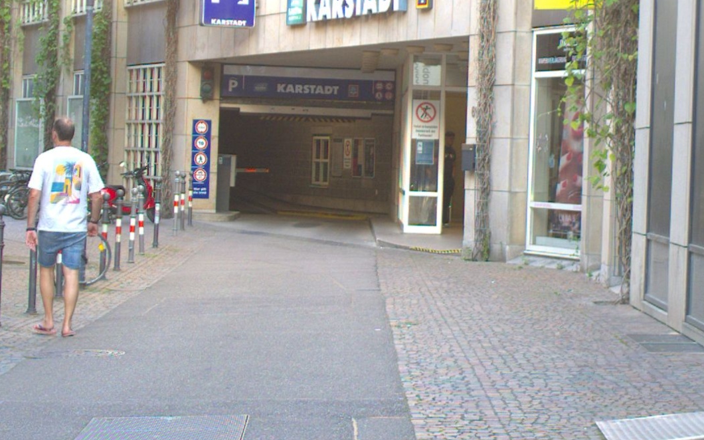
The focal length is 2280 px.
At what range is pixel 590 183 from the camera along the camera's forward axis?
31113 millimetres

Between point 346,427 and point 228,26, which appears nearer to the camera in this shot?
point 346,427

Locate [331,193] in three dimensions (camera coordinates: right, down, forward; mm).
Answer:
(-487, -629, 53968)

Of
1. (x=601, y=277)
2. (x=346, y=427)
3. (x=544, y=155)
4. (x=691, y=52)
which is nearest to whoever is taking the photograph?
(x=346, y=427)

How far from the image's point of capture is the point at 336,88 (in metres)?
46.7

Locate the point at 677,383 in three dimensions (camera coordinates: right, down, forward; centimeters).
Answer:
(214, 107, 1498)

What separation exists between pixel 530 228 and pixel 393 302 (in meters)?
9.50

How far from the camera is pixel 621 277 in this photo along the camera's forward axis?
89.1 feet

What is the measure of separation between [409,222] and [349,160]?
1089cm

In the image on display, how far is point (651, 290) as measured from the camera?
75.1 feet

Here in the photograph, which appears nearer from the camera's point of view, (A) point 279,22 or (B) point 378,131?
(A) point 279,22

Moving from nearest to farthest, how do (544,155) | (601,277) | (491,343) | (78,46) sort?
(491,343), (601,277), (544,155), (78,46)

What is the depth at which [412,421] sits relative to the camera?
42.5ft

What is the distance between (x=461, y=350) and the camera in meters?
17.4

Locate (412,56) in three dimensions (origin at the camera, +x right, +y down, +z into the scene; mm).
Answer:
(1112, -2996, 41852)

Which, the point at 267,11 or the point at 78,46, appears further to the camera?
the point at 78,46

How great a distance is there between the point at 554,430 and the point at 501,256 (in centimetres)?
2027

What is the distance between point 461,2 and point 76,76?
23.6 m

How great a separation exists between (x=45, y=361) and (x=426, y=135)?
26724mm

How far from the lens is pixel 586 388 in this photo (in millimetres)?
14613

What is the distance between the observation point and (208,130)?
46407 millimetres

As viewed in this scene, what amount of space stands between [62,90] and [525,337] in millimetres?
39418

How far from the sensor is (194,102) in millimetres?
46992
